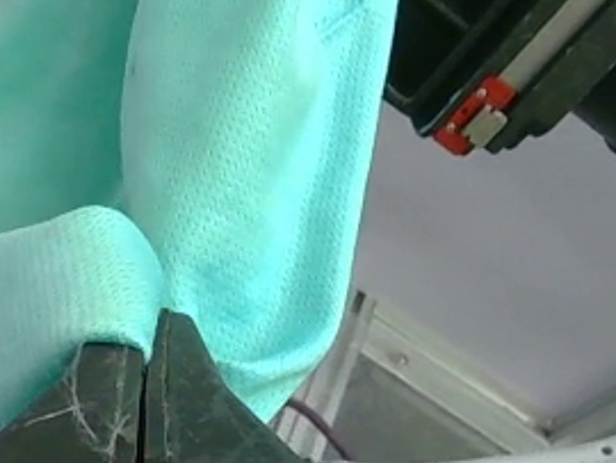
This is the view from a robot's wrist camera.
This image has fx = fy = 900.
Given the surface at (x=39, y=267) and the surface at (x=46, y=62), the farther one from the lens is the surface at (x=46, y=62).
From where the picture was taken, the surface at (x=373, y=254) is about 785 mm away.
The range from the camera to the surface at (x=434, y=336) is 823 mm.
